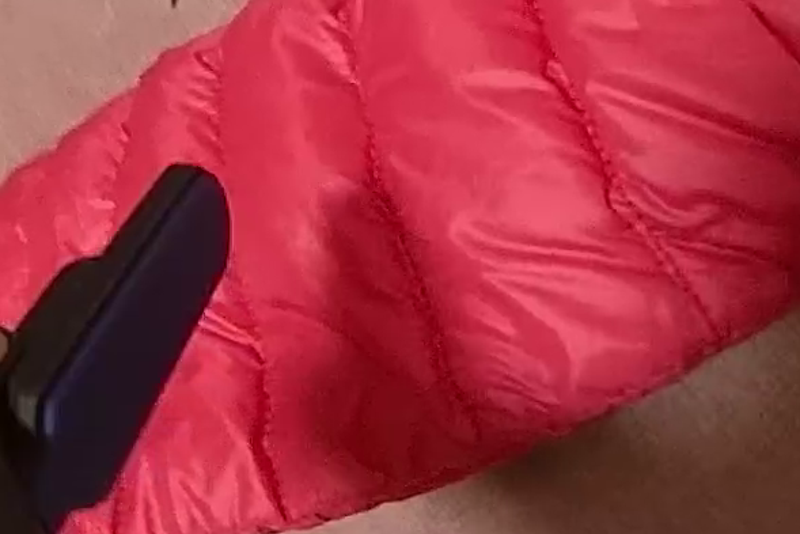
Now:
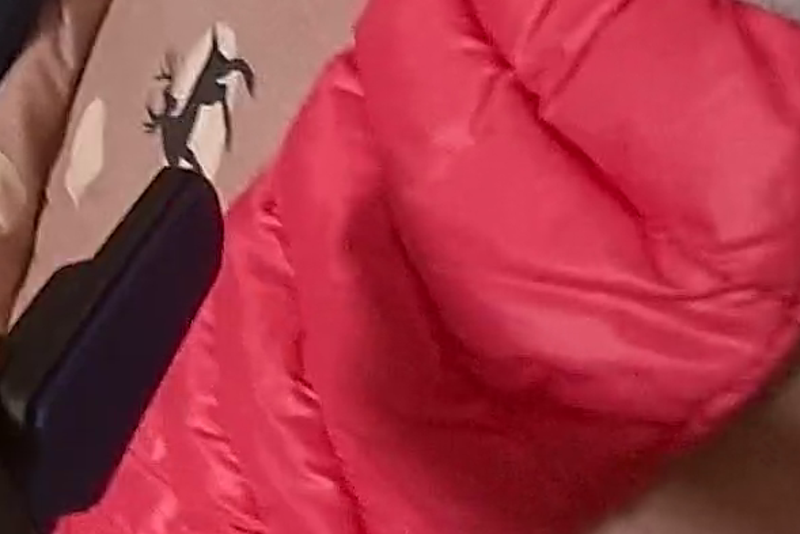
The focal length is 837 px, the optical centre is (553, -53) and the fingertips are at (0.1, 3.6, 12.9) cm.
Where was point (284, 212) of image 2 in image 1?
[358, 20]
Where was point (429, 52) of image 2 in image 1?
out of view
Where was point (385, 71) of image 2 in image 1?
out of view
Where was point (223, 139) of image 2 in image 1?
out of view
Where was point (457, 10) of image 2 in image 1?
out of view
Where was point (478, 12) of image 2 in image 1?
out of view
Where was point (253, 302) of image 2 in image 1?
[302, 102]
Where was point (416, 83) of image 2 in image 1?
out of view
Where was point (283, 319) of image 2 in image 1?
[346, 125]
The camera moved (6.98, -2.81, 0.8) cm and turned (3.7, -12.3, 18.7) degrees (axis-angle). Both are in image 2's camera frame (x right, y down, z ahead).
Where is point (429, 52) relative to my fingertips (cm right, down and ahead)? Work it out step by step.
In image 1: out of view, so can't triangulate
Depth by eye: about 13.6 cm
Right of the camera = (x - centre x) * depth / focal length = (429 - 553) * 13.6 / 837 = -2.0 cm
Down from the camera = (y - centre y) * depth / focal length = (52 - (-53)) * 13.6 / 837 = 1.7 cm
Offset = (right, down, depth) - fingertips = (-2.0, 1.7, 13.6) - (0.1, 3.6, 12.9) = (-2.1, -1.9, 0.7) cm
Would closing now pinch that exact spot? maybe
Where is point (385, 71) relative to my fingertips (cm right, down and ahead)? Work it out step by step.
In image 1: out of view, so can't triangulate
Depth by eye: about 14.3 cm
Right of the camera: about -3.0 cm
Down from the camera: about 2.2 cm
Offset = (right, down, depth) - fingertips = (-3.0, 2.2, 14.3) - (0.1, 3.6, 12.9) = (-3.1, -1.4, 1.4) cm
Would closing now pinch that exact spot? no
